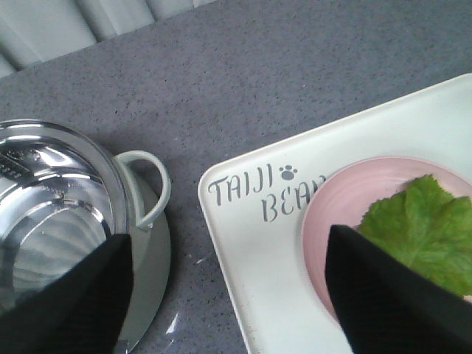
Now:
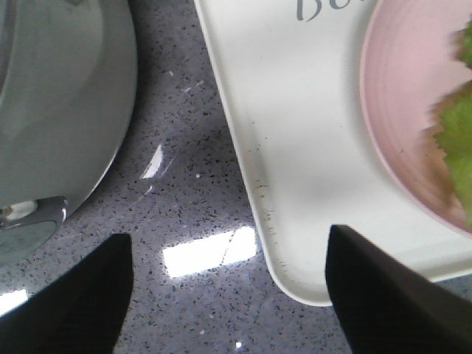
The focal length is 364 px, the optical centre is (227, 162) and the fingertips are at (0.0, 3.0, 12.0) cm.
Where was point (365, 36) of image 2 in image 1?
[302, 224]
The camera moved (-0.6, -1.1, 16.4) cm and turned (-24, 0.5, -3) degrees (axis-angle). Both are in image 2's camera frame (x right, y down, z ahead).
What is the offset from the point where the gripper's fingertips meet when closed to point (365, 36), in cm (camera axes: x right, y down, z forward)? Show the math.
Same point in image 1: (302, 224)
Lens distortion: small
Without the rotation = (302, 224) rotated by (24, -0.5, 3) degrees = (300, 73)
Shift in x = 300 − 365 = -65 px
Pixels from centre = 300 − 227 = 73 px
Depth = (focal length × move right − pixels from centre × move ahead) / shift = (364 × (-0.6) − 73 × 16.4) / (-65) = (-218.4 − 1197.2) / (-65) = -1415.6 / (-65) = 21.8 cm
Right of the camera = (x − centre x) × depth / focal length = (365 − 227) × 21.8 / 364 = 8.3 cm
Down from the camera = (y − centre y) × depth / focal length = (36 − 162) × 21.8 / 364 = -7.5 cm
Offset = (right, down, depth) − fingertips = (8.3, -7.5, 21.8) − (0.0, 3.0, 12.0) = (8.3, -10.5, 9.8) cm
If I closed now, would that point be between the fingertips? no
